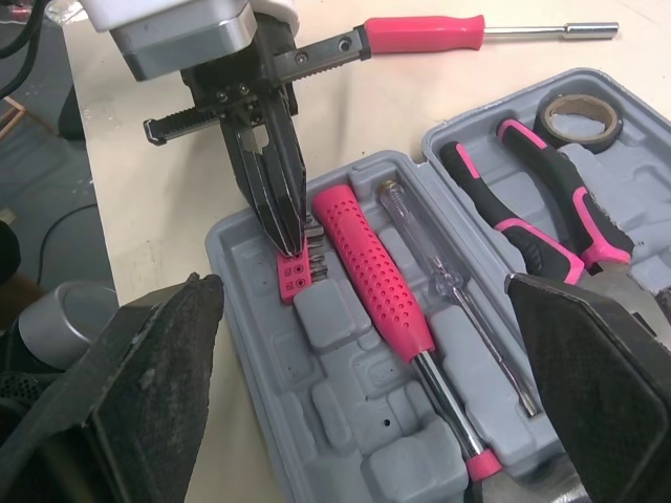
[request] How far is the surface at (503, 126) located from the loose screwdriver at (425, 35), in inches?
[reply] 3.9
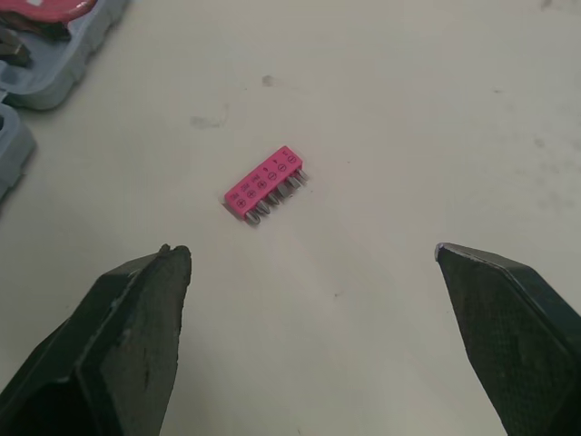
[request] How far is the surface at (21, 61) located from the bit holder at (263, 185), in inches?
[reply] 6.3
